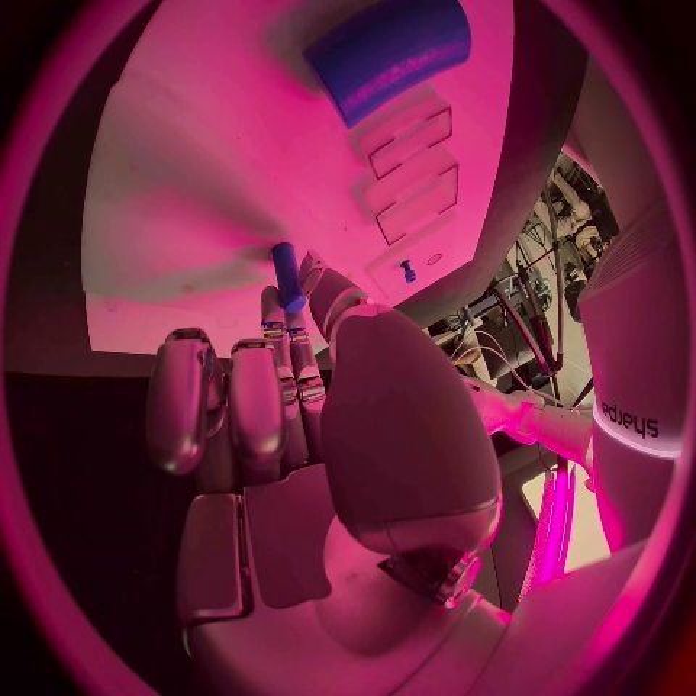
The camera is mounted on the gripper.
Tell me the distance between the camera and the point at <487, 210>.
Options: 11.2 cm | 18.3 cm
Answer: 18.3 cm
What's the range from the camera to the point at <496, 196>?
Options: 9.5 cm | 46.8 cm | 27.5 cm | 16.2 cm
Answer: 16.2 cm
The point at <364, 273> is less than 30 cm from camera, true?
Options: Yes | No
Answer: Yes
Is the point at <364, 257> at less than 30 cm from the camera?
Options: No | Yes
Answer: Yes
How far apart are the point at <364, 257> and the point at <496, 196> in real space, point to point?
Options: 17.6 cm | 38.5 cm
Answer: 17.6 cm
